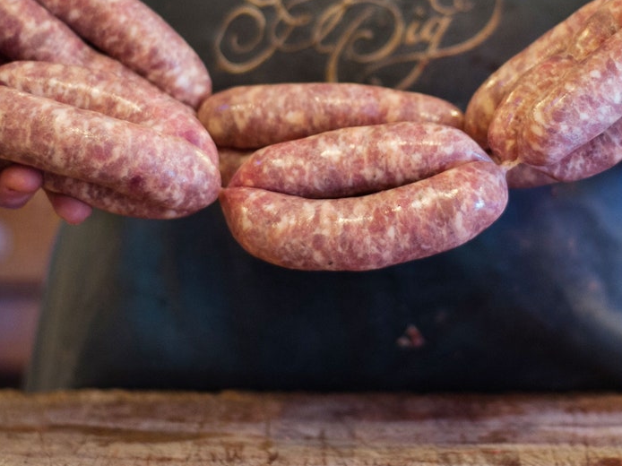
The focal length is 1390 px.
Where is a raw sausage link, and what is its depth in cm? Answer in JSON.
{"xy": [368, 221], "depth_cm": 65.9}
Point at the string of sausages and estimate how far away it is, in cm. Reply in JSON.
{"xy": [419, 145], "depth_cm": 68.5}
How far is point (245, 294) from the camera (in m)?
0.862
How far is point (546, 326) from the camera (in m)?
0.858
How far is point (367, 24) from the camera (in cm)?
85.7
